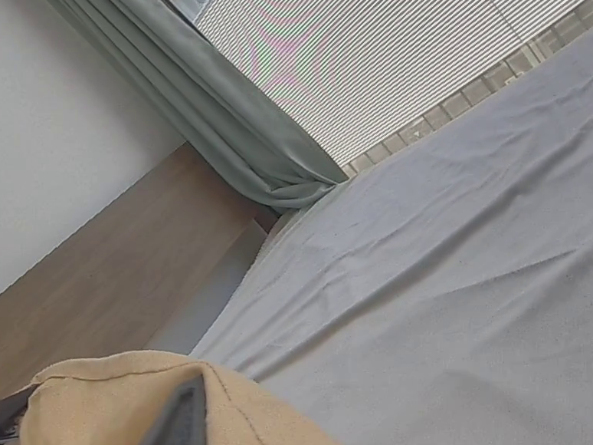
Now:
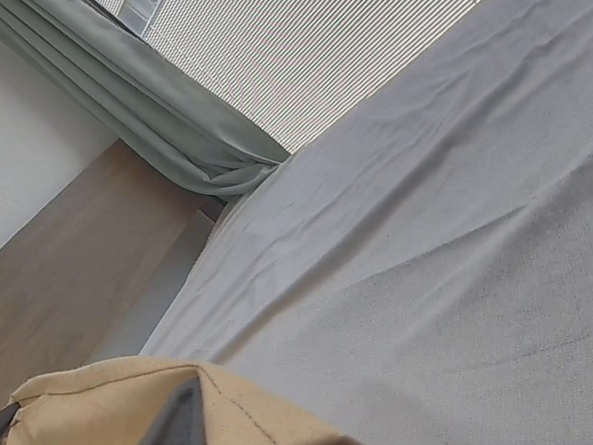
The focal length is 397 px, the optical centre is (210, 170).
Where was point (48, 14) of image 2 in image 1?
[134, 17]
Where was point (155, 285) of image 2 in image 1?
[210, 283]
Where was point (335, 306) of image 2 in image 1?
[413, 314]
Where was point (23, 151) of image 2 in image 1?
[96, 143]
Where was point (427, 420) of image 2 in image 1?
[501, 396]
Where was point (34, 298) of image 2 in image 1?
[100, 284]
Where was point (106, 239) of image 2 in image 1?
[169, 236]
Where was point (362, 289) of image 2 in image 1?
[439, 302]
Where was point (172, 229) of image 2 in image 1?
[229, 234]
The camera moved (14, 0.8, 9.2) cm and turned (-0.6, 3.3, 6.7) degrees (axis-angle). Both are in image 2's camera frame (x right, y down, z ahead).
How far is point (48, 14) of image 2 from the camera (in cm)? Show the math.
Match in image 1: (134, 17)
Lens distortion: too large to triangulate
Depth by eye ≈ 125.8 cm
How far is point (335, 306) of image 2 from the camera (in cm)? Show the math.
Match in image 1: (413, 314)
Lens distortion: too large to triangulate
Depth by eye ≈ 45.2 cm
